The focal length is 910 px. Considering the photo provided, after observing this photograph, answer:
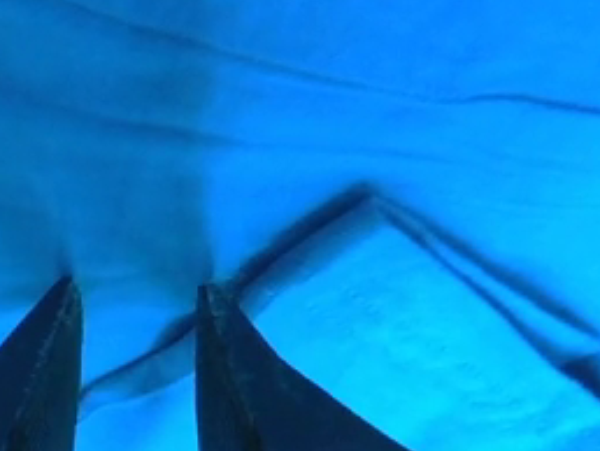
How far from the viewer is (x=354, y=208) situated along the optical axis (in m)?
0.140

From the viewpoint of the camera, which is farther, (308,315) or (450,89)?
(308,315)

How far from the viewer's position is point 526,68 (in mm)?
123

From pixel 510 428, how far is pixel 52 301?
0.371 feet

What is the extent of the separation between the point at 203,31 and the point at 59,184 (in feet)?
0.106

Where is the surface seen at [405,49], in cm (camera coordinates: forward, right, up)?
(11.6, 1.3, 2.2)

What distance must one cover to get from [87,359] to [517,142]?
0.080 metres

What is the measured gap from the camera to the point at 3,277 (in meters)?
0.136

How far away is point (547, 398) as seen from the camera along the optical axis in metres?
0.197

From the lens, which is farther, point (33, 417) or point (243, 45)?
point (243, 45)

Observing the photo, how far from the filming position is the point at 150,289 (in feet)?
0.477

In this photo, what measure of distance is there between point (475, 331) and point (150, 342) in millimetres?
59

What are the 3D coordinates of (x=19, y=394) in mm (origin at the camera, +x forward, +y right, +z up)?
(94, -30, -18)

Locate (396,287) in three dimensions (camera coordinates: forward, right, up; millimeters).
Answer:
(155, 15, -10)

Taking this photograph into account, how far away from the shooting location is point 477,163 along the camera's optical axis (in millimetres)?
138

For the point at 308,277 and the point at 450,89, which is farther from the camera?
the point at 308,277

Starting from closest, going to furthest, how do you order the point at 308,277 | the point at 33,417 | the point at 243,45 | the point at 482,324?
the point at 33,417
the point at 243,45
the point at 308,277
the point at 482,324

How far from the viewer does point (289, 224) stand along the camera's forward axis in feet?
0.459

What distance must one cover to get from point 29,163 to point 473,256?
7.6cm

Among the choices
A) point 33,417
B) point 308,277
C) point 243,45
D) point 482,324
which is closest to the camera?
point 33,417

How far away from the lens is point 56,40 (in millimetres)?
103

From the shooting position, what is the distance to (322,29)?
11.1 cm

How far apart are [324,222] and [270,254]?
10mm
